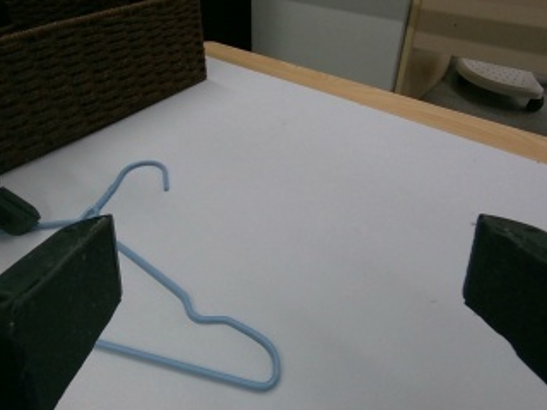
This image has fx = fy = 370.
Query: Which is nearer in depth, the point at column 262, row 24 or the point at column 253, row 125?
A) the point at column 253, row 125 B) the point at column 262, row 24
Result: A) the point at column 253, row 125
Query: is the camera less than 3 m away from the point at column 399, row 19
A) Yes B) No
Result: A) Yes
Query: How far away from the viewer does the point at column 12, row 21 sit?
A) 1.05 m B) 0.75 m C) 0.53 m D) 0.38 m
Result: C) 0.53 m
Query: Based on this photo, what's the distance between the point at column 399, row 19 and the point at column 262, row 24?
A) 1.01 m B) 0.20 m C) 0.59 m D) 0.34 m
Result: C) 0.59 m
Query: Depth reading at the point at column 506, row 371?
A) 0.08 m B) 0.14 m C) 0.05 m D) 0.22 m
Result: D) 0.22 m
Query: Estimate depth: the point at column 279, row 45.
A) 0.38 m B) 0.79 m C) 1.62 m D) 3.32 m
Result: C) 1.62 m
